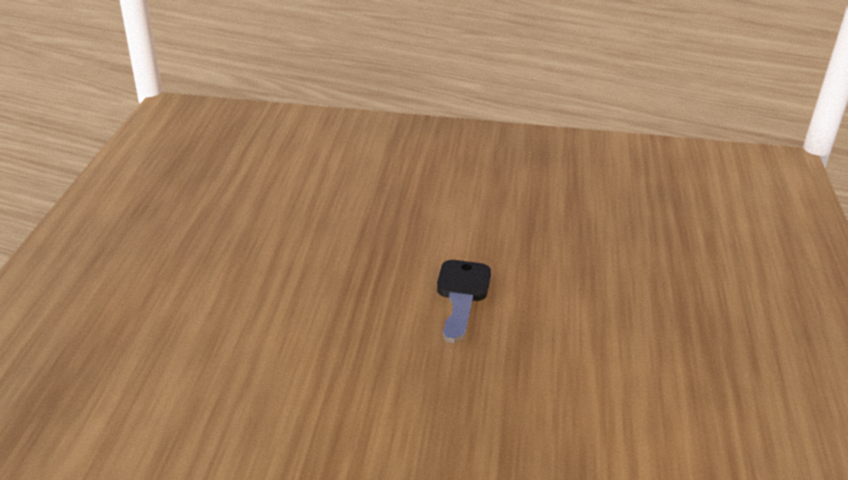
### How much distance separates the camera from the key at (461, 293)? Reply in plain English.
Estimated at 1.0 feet.

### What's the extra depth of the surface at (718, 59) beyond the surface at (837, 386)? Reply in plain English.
About 9.0 feet.

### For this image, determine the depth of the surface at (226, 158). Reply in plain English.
Somewhere near 1.3 feet.

